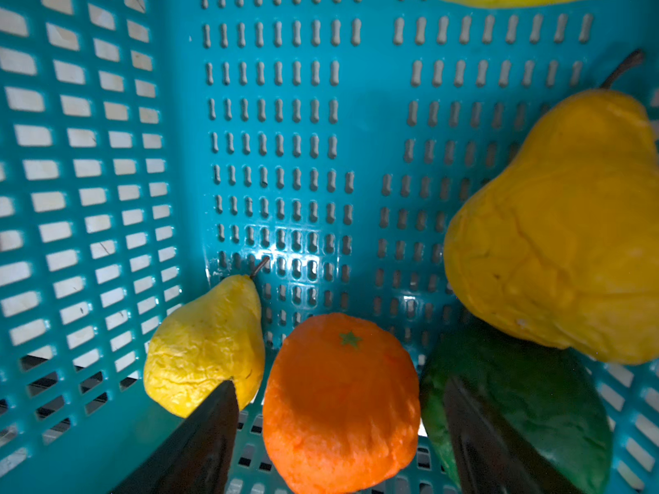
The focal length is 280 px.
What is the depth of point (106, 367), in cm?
12.5
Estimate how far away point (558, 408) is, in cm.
8.9
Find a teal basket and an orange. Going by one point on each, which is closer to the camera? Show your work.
Teal basket: at (299, 128), depth ~ 13.5 cm
Orange: at (338, 427), depth ~ 9.9 cm
Compare the depths: 9.9 < 13.5
Closer to the camera: orange
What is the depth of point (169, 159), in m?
0.141
